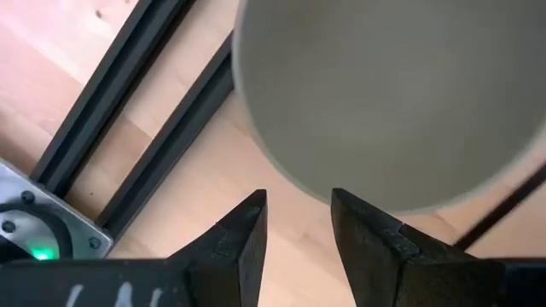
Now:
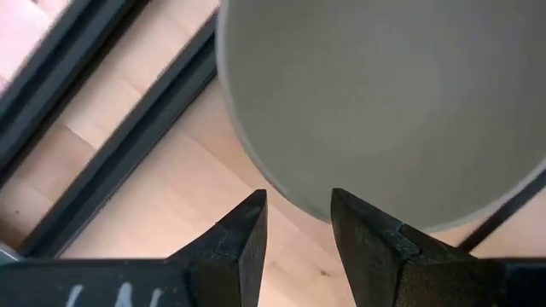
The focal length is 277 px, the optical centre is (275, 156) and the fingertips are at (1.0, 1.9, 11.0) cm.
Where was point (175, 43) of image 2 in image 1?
[213, 41]
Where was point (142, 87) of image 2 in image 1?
[188, 81]
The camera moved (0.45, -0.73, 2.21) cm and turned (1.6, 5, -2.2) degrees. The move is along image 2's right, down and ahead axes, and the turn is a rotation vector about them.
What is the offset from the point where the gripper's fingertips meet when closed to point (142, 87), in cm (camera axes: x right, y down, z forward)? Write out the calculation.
Same point in image 1: (188, 81)
Lens distortion: small
With the camera's turn undone = (188, 81) rotated by (-1.6, -5, 2.2) degrees = (164, 83)
Parallax in x = 164 − 142 = 22 px
Pixels from centre = 164 − 275 = -111 px
Depth = (focal length × move right − pixels from centre × move ahead) / parallax = (277 × 0.45 − (-111) × 2.21) / 22 = (124.65 − (-245.31)) / 22 = 369.96 / 22 = 16.8 cm
Right of the camera = (x − centre x) × depth / focal length = (142 − 275) × 16.8 / 277 = -8.1 cm
Down from the camera = (y − centre y) × depth / focal length = (87 − 156) × 16.8 / 277 = -4.2 cm
From the fingertips = (right, down, depth) − fingertips = (-8.1, -4.2, 16.8) − (1.0, 1.9, 11.0) = (-9.1, -6.1, 5.8) cm
Is that point where the fingertips would close? no
